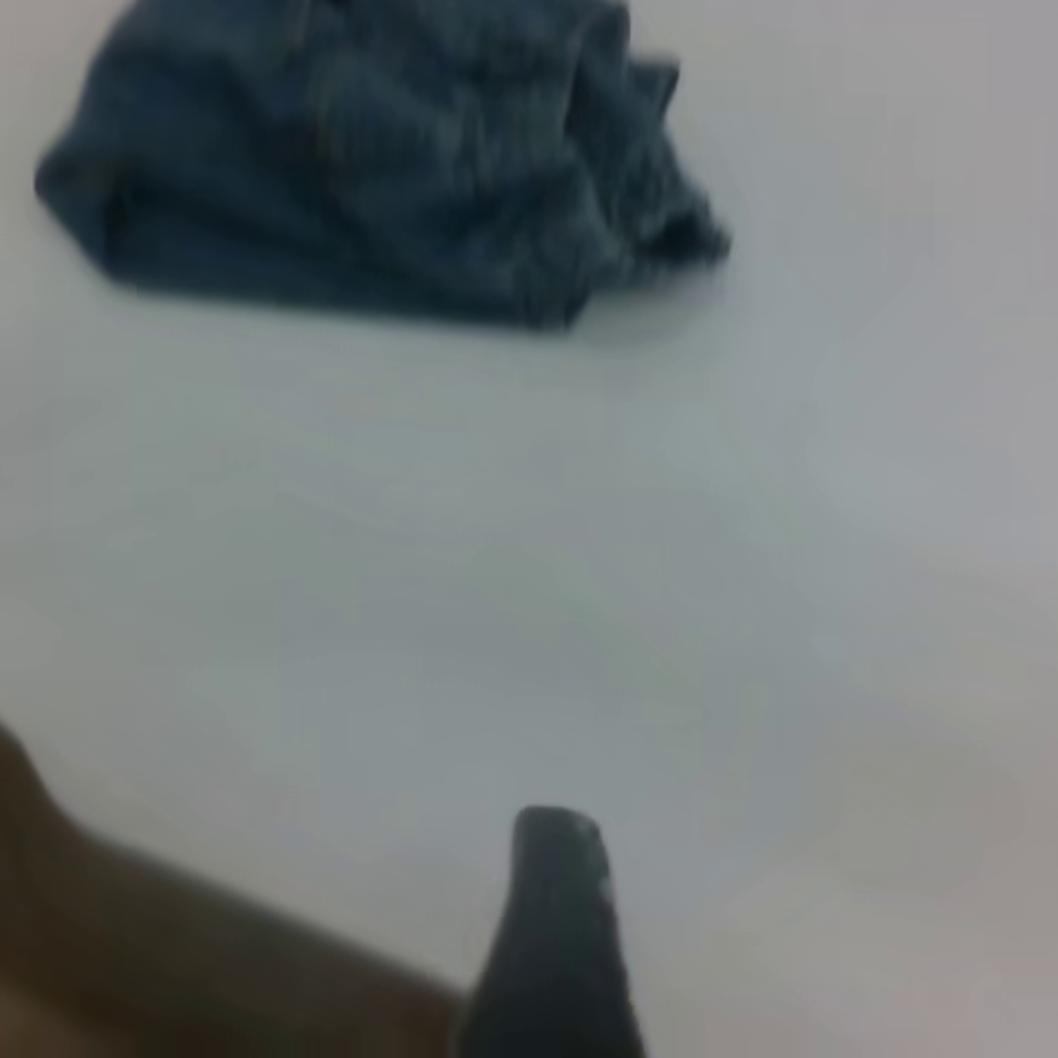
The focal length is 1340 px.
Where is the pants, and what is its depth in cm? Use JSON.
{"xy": [375, 157], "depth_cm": 53.8}
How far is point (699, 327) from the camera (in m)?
0.572
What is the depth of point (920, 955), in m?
0.436
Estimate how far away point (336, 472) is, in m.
0.538
